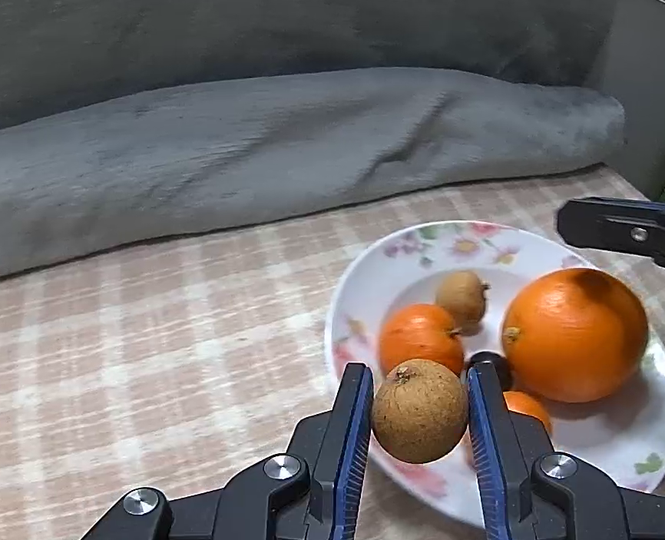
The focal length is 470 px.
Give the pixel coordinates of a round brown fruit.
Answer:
[420, 412]

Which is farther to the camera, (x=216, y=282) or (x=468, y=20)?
(x=468, y=20)

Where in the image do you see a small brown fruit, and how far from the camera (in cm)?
[462,296], 22.6 cm

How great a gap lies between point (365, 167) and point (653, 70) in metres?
0.418

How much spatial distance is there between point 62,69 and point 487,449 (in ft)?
0.925

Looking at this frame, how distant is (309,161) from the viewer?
294 millimetres

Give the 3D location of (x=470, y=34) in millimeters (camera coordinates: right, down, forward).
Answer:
(101, -183, 323)

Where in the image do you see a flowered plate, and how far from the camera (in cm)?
(353, 283), 22.1 cm

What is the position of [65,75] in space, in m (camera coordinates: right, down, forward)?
(-0.163, -0.109, 0.231)

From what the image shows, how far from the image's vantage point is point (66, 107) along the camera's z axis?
24.4cm

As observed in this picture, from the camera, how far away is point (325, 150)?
0.297 m

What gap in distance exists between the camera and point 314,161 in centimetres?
29.5

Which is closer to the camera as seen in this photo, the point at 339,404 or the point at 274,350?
the point at 339,404

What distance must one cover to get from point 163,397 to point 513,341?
16.0 centimetres

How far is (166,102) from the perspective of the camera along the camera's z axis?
254mm

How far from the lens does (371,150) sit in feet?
1.004

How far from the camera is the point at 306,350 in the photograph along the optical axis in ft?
0.759

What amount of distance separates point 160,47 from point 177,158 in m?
0.070

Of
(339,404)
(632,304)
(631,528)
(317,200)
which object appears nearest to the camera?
(631,528)

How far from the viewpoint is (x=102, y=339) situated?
0.717 feet

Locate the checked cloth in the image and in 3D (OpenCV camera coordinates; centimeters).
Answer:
[161, 345], at (-8.6, 3.7, 22.2)
